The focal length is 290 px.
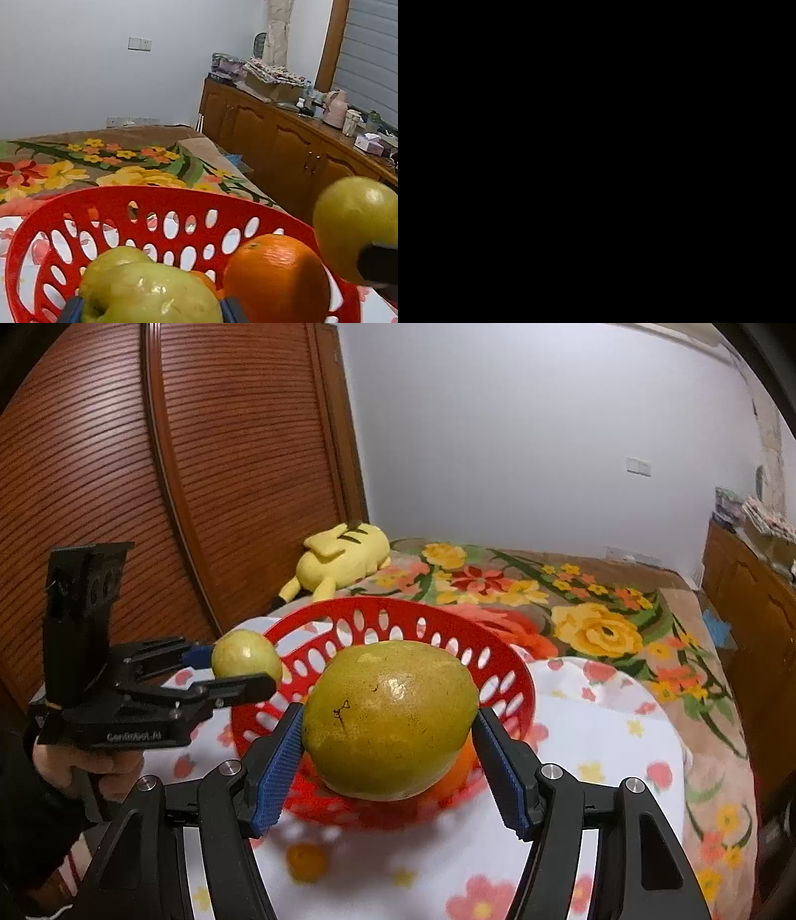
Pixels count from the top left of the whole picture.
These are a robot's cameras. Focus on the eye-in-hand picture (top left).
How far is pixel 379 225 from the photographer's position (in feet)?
0.409

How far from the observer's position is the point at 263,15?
2.321 metres

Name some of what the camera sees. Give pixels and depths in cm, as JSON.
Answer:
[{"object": "red perforated basket", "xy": [110, 206], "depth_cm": 25.6}, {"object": "wooden cabinet", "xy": [301, 149], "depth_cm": 162.3}, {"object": "floral blanket", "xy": [62, 168], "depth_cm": 101.7}, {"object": "yellow-green pear", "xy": [153, 320], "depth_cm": 7.9}]

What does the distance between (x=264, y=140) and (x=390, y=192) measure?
1.765 meters

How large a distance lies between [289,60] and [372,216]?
227.4cm

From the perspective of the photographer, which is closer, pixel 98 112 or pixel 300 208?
pixel 300 208

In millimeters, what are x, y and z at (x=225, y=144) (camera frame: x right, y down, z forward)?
(205, -129, 2209)

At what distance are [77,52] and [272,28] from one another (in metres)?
1.399

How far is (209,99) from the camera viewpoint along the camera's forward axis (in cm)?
234.8

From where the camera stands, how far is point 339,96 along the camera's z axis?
165.7 centimetres

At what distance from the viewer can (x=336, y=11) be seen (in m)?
1.716

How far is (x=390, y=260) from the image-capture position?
0.112m

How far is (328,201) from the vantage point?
14.8 cm

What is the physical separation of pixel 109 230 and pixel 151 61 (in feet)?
6.615

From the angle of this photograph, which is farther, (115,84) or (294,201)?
(115,84)

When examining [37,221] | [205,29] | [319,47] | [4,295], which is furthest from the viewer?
[205,29]

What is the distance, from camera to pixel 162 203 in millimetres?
286

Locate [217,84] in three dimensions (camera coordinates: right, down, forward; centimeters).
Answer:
(15.2, -60.9, 224.8)
